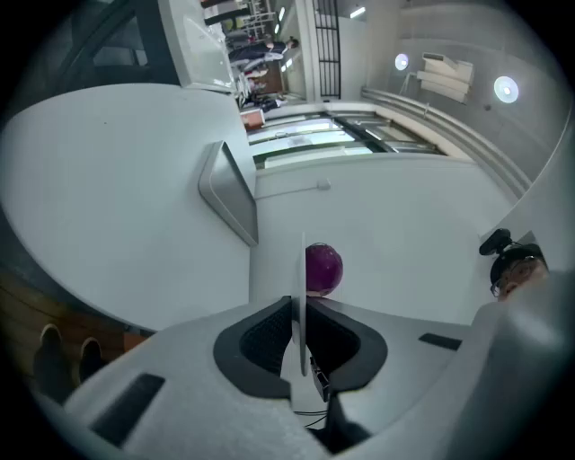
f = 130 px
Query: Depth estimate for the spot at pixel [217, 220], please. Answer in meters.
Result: 0.375 m.
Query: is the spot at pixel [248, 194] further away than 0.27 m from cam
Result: Yep.
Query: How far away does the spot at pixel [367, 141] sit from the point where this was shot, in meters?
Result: 1.862 m.
